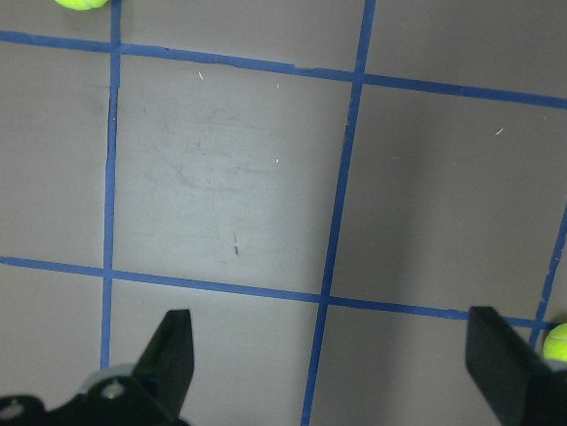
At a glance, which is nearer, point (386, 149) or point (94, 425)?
point (94, 425)

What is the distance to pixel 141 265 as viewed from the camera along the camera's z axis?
50.1cm

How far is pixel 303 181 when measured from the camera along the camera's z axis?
471 millimetres

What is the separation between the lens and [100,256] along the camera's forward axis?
0.500 meters

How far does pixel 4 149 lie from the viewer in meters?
0.474

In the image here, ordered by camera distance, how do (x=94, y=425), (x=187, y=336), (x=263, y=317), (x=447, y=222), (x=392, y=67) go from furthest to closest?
1. (x=263, y=317)
2. (x=447, y=222)
3. (x=392, y=67)
4. (x=187, y=336)
5. (x=94, y=425)

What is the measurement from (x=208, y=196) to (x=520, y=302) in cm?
35.8

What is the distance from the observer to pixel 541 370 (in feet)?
0.348

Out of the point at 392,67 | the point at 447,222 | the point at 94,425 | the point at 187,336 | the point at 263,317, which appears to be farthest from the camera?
the point at 263,317

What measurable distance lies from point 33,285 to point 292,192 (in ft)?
0.999

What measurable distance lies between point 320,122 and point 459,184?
6.16 inches

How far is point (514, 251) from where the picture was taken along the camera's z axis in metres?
0.481

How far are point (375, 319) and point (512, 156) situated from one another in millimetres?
225

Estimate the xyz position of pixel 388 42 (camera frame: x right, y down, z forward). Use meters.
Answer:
(0.101, -0.164, 0.434)

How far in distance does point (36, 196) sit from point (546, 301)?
55.9 cm

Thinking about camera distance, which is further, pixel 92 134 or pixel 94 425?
pixel 92 134

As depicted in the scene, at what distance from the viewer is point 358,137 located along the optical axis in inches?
18.00

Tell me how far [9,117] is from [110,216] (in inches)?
5.47

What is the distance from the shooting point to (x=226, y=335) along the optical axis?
51.8 centimetres

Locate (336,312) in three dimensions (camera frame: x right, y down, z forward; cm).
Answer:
(5.9, 11.0, 50.7)

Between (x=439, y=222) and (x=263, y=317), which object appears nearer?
(x=439, y=222)

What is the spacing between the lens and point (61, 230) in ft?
1.620

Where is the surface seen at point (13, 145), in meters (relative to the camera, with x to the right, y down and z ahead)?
(-0.276, -0.069, 0.472)
